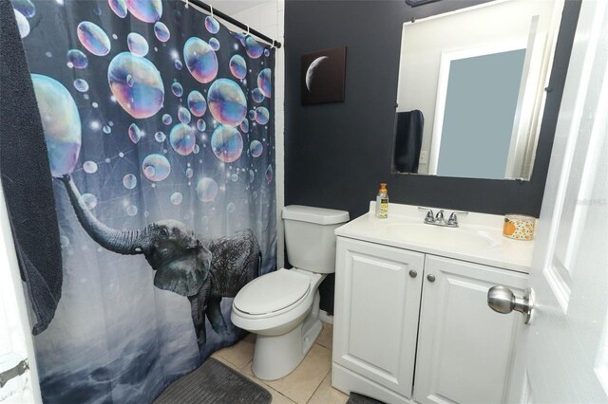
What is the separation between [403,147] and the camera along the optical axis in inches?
58.2

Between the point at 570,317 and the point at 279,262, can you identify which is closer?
the point at 570,317

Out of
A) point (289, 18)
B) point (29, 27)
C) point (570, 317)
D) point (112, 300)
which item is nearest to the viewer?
point (570, 317)

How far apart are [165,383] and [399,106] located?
1897 millimetres

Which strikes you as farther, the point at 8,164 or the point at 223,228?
the point at 223,228

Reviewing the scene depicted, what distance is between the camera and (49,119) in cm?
89

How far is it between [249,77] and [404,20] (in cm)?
89

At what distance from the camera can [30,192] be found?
0.67 m

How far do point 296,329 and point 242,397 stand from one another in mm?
410

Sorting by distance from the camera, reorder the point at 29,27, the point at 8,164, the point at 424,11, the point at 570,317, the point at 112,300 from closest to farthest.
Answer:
1. the point at 570,317
2. the point at 8,164
3. the point at 29,27
4. the point at 112,300
5. the point at 424,11

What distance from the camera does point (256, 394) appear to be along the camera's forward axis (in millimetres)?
1346

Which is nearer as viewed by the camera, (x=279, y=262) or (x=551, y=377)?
(x=551, y=377)

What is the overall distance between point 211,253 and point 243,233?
0.24m

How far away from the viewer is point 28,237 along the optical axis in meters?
0.67

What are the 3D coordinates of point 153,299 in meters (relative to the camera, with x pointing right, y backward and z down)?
(-0.70, -1.25, 0.46)

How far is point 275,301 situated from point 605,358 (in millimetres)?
1212

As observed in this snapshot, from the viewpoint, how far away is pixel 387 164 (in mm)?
1536

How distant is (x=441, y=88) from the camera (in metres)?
1.35

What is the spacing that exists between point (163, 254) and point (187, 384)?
71cm

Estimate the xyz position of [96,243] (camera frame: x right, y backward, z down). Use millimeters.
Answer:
(-794, -1023, 158)

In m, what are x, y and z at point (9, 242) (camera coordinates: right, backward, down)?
(-0.46, -0.42, 0.06)

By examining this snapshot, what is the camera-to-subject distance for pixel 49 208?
71cm

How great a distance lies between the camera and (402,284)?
1122mm
